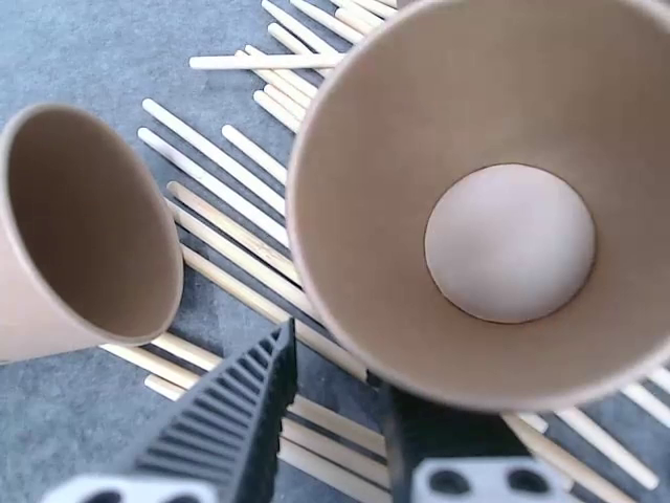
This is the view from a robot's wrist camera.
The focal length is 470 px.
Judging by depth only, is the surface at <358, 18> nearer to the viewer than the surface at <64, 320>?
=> no
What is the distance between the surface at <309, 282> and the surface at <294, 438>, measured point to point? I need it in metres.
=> 0.080
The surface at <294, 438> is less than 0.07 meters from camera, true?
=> no
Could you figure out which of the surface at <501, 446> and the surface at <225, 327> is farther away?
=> surface at <225, 327>
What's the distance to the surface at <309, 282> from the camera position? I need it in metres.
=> 0.093
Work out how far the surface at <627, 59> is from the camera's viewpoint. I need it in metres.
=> 0.096
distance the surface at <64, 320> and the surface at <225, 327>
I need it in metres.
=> 0.064
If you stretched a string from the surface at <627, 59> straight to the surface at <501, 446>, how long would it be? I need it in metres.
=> 0.080
